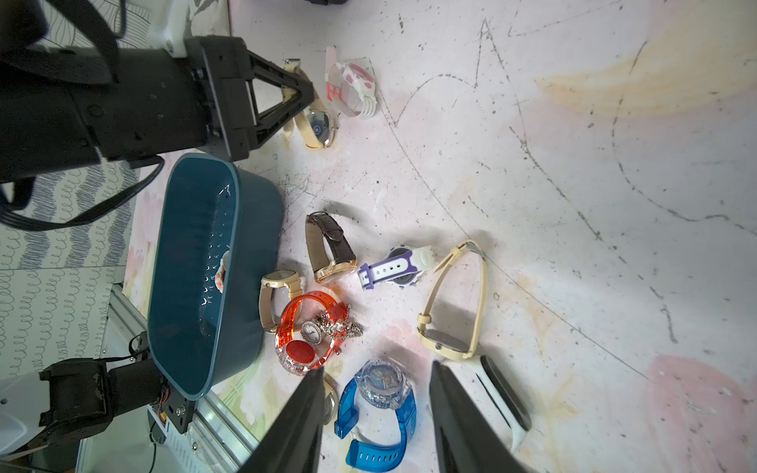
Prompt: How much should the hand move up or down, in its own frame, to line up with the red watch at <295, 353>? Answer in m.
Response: down: 0.123 meters

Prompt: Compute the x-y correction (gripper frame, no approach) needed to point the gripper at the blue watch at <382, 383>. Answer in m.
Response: right: 0.005 meters and down: 0.102 meters

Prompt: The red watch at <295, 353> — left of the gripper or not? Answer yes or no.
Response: yes

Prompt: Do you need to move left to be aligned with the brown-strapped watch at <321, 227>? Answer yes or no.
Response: yes

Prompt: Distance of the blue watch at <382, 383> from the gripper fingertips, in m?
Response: 0.125 meters

